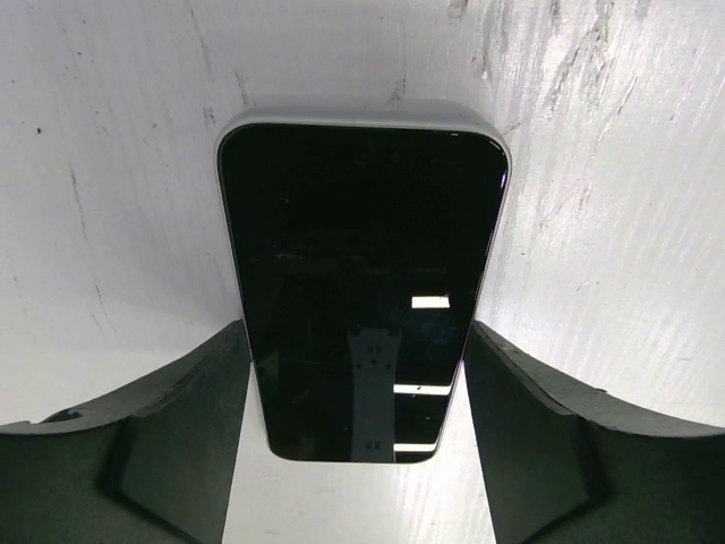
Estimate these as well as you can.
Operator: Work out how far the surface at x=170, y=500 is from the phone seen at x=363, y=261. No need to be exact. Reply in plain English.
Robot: Somewhere around 0.07 m.
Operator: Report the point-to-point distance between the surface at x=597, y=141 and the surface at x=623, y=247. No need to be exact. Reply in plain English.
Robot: Just about 0.04 m.
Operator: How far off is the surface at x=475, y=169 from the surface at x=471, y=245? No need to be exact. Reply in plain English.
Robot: Around 0.02 m, point to point.
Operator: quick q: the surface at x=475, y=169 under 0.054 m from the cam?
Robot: No.
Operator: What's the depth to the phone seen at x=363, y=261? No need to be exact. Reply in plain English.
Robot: The depth is 0.12 m.
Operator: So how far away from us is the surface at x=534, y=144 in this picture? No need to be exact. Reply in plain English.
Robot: I'd estimate 0.11 m.
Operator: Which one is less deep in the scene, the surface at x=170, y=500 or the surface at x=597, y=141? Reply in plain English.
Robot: The surface at x=170, y=500 is nearer.
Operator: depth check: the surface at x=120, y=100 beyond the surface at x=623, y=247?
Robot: No.
